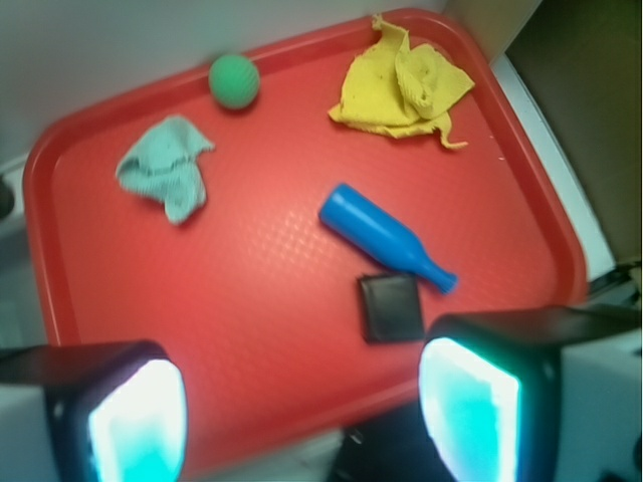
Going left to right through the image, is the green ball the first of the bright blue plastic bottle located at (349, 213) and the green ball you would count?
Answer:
Yes
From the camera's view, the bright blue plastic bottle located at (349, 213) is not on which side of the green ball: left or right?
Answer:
Left
